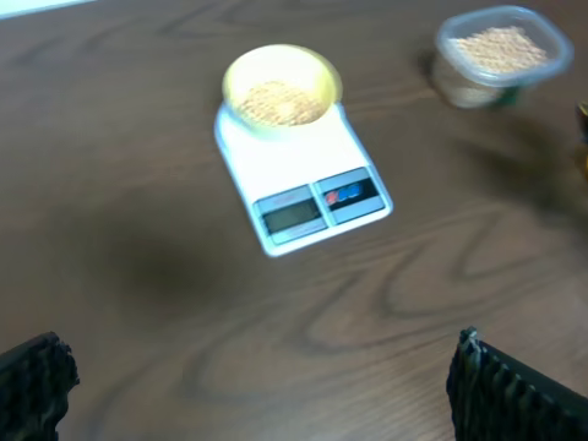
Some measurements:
> Which is further into the scene, the surface at (572,412) or the surface at (338,228)?
The surface at (338,228).
> What distance separates the surface at (393,196) from the camera?
~0.478 meters.
> Camera distance of the surface at (248,121)?
~0.398 meters.
> Tell me the distance between the camera and the surface at (338,169).
~0.457 meters.
> I'm trying to tell which is farther from the camera, the surface at (74,324) or the surface at (64,178).
The surface at (64,178).
> Could you work out the distance between the surface at (338,228) and the surface at (248,121)?
~0.146 meters.
